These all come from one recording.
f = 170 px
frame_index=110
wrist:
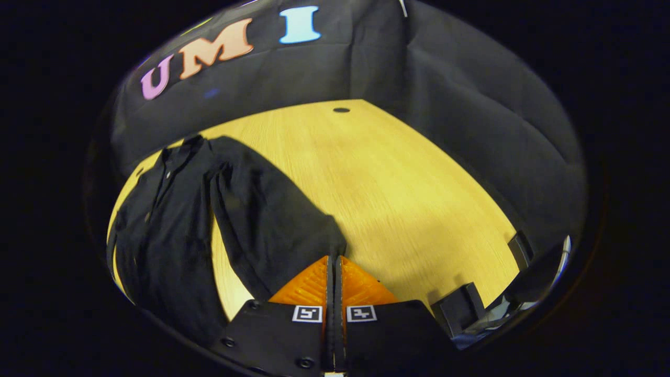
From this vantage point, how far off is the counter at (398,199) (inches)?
9.1 inches.
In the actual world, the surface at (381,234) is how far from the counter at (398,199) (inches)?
2.7 inches.
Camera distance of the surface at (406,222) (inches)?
8.1 inches.
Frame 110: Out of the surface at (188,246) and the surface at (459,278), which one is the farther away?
The surface at (188,246).
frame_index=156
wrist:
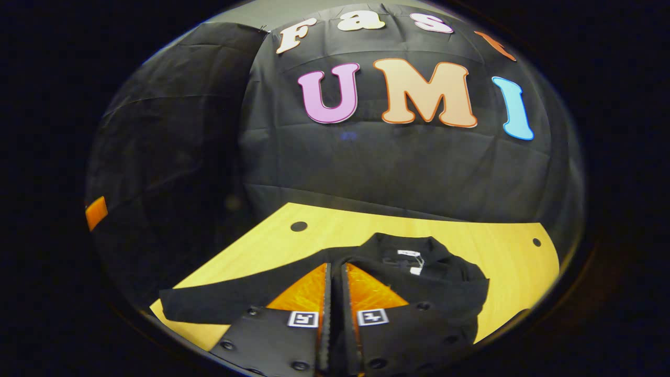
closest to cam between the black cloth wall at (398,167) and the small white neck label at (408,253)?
The small white neck label.
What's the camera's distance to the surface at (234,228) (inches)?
40.9 inches.
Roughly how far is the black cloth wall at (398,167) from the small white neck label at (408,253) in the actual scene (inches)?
15.2 inches.
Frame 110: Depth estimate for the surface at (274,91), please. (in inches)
21.7 inches.
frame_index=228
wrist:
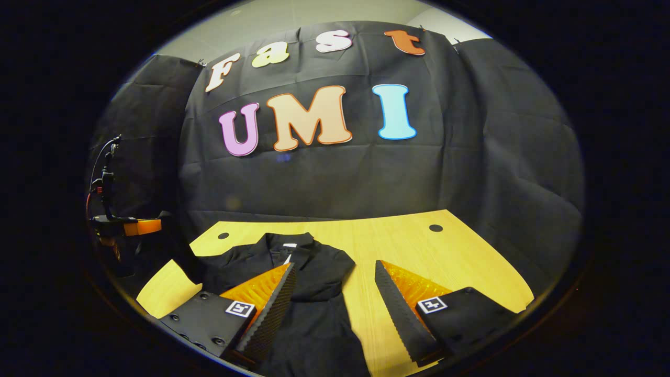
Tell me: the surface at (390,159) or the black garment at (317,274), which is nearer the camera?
The black garment at (317,274).
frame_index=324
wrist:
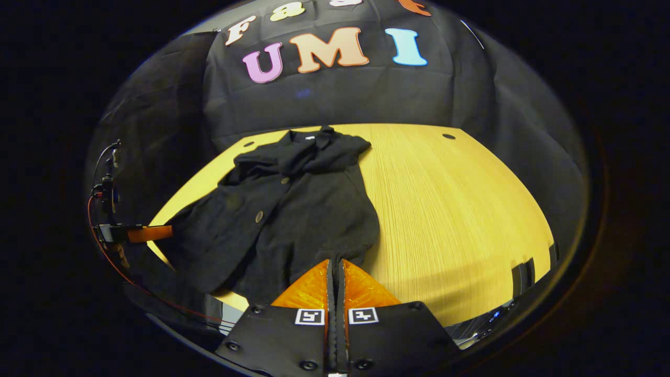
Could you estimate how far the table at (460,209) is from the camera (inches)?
9.9 inches.
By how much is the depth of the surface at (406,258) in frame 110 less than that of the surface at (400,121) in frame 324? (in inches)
21.4 inches.
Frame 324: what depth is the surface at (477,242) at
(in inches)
7.6 inches.
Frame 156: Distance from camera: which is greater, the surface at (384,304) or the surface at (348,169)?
The surface at (348,169).
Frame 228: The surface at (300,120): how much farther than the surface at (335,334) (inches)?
18.2 inches.
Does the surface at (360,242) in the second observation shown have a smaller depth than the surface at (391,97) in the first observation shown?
Yes.
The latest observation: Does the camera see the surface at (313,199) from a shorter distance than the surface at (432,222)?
No.
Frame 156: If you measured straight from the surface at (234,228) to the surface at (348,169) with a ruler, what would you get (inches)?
34.4 inches.
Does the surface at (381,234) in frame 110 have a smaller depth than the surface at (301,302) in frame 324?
No.
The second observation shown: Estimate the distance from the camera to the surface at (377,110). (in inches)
21.3 inches.
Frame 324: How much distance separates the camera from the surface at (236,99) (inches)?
30.0 inches.
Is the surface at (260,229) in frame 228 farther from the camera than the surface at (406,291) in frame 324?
Yes.
